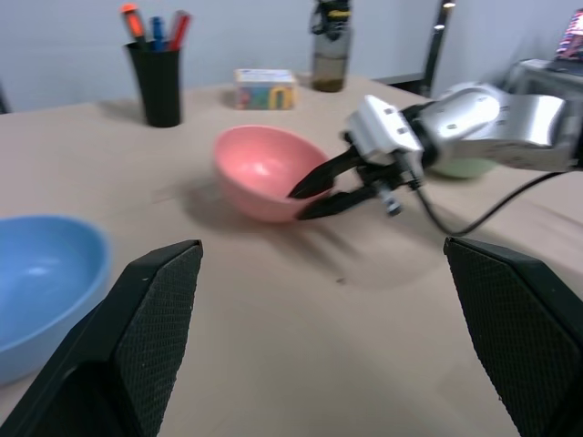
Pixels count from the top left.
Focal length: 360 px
Q: How much farther into the scene does the spot at [227, 222] lie than the spot at [456, 126] in inches?
A: Roughly 2.5 in farther from the camera.
Q: Can you see whether the spot at [179, 219] or the spot at [323, 308] is farther from the camera?
A: The spot at [179, 219] is deeper.
Q: How far is the spot at [318, 186] from where the picture was taken in inches?
A: Its depth is about 13.3 in.
Q: Checking: how far is the spot at [179, 282] from my camera right now in inches?
A: The camera is 3.3 in from the spot at [179, 282].
Q: What's the distance to the spot at [63, 237] from the camera position in inches?
A: 11.3 in.
Q: What's the length of the vector from the spot at [227, 222] to the spot at [63, 237] in inches?
A: That's roughly 5.7 in.
